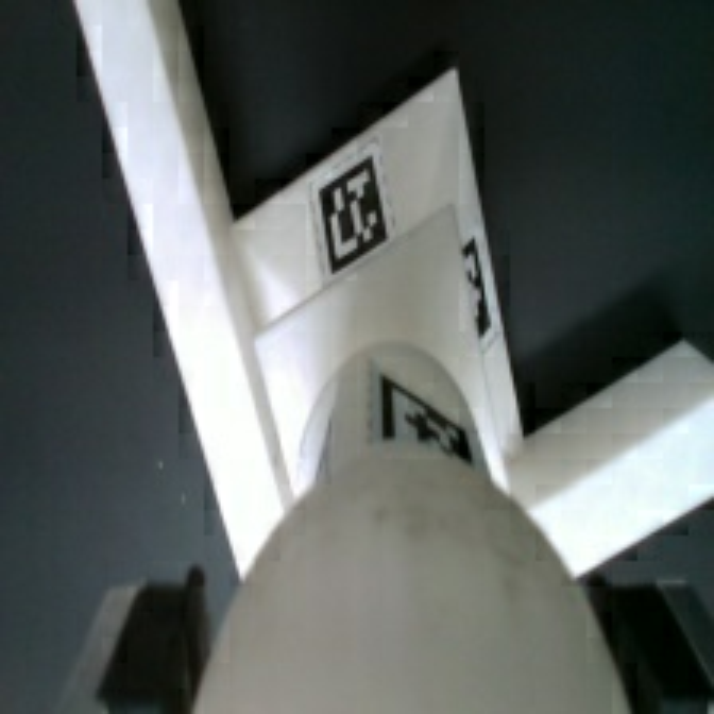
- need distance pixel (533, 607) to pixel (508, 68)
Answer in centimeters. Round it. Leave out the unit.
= 14
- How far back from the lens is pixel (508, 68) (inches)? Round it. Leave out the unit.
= 7
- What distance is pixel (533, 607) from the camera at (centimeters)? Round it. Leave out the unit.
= 6
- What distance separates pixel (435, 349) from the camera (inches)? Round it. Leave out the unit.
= 5
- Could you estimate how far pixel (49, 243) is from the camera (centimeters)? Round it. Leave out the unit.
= 19
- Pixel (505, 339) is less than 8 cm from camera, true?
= nope
